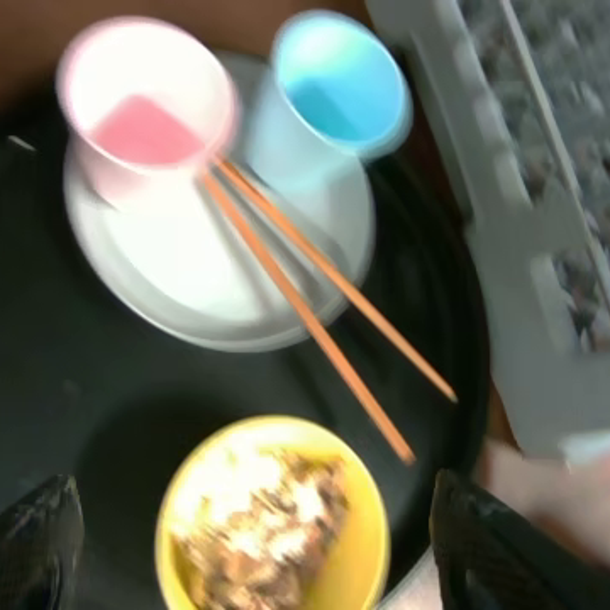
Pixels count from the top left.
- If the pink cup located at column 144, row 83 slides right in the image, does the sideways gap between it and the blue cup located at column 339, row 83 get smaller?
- yes
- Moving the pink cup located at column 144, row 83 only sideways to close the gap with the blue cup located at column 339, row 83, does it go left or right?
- right
